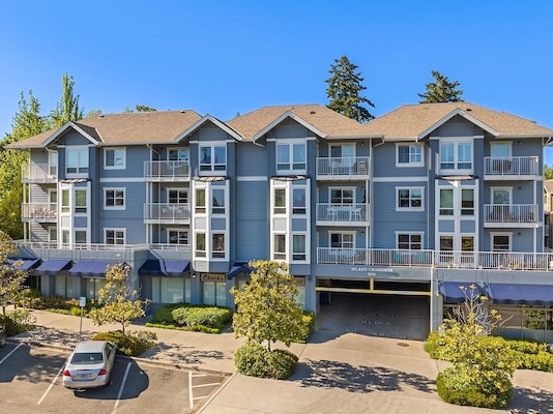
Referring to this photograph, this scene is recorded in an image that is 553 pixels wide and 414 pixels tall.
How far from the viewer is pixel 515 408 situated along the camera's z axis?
14.0 metres

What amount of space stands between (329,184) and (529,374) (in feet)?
48.1

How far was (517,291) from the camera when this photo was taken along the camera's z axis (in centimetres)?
2005

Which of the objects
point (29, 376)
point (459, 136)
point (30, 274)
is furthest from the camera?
point (30, 274)

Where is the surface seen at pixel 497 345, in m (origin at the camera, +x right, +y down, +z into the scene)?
(7.94, 4.96, 13.90)

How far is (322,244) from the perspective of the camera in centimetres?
2602

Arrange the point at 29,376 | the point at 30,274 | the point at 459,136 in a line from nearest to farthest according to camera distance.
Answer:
the point at 29,376
the point at 459,136
the point at 30,274

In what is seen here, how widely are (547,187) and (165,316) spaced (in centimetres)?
4691

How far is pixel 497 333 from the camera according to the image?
2134cm

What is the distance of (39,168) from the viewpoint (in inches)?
1168

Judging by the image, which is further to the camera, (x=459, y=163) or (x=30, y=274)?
(x=30, y=274)

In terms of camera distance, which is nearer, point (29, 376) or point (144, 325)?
point (29, 376)

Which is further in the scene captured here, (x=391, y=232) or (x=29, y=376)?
(x=391, y=232)

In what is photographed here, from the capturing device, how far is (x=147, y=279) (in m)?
27.0

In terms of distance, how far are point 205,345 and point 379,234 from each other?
1267cm

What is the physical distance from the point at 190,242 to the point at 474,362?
1862cm

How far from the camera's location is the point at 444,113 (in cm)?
2716

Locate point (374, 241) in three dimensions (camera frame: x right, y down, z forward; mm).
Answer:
(6371, 2257, 25401)

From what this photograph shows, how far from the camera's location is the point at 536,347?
62.5 feet

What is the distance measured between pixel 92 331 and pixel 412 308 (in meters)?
20.4

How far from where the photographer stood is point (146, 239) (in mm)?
28017

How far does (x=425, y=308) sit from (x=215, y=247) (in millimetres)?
15070

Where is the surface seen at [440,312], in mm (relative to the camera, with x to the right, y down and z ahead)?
(9117, 5836, 21583)
